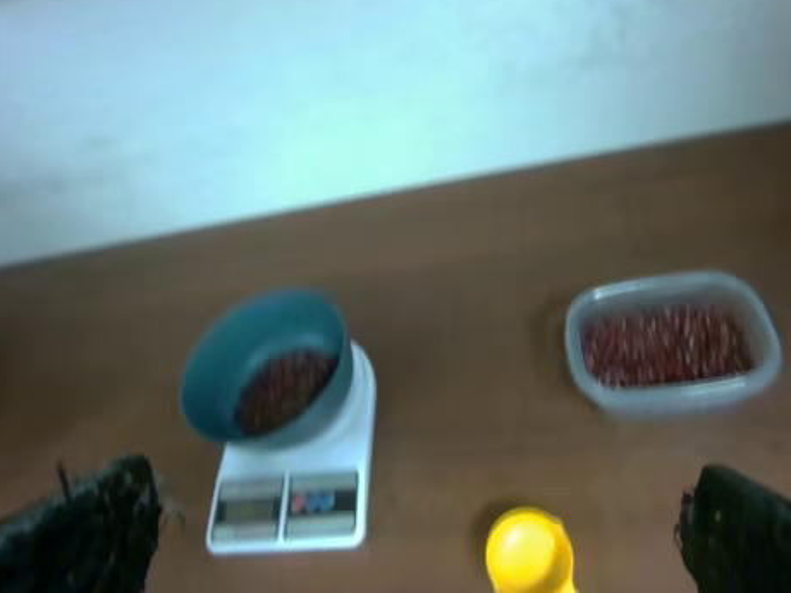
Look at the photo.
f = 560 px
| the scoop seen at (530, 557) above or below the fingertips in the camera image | below |
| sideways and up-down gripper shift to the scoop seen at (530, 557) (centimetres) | 8 to the right; 30 down |
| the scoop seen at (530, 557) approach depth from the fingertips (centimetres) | 23 |
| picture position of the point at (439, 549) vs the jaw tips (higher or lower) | lower |
